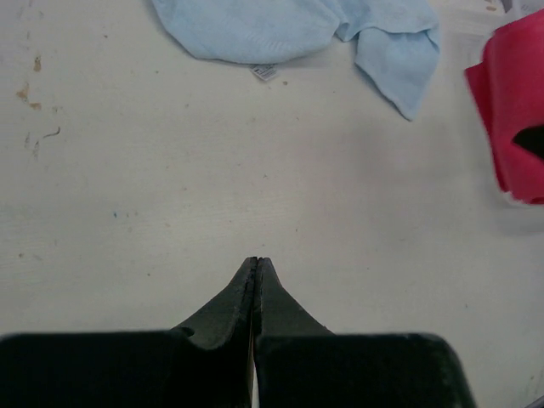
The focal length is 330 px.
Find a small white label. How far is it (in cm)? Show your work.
Pixel: (265, 72)
Edges: (253, 73), (277, 73)
Apparent span = 277 − 253 = 24 px
Real span ≈ 3.0 cm
Distance = focal length × real span / apparent span = 330 × 3.0 / 24 = 41.2 cm
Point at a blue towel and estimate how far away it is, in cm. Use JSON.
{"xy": [242, 31], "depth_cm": 39.0}
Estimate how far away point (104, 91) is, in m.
0.319
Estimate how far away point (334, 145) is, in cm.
42.0
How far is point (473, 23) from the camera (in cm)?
59.9
